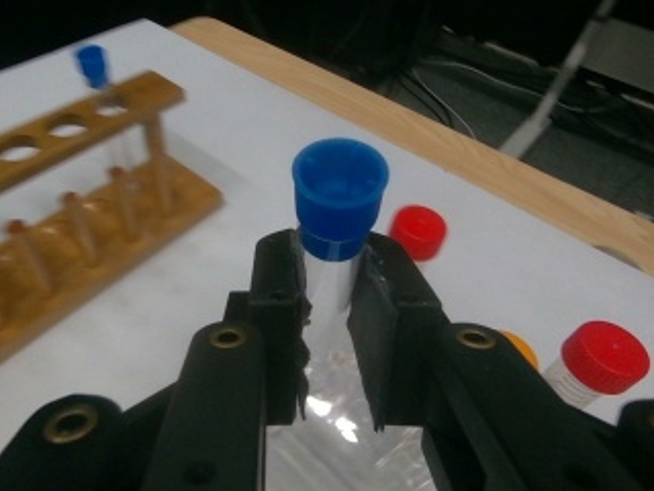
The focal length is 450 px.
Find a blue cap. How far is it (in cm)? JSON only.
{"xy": [340, 168], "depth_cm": 6.8}
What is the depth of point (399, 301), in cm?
7.3
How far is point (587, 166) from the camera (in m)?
1.46
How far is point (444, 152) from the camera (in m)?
0.44
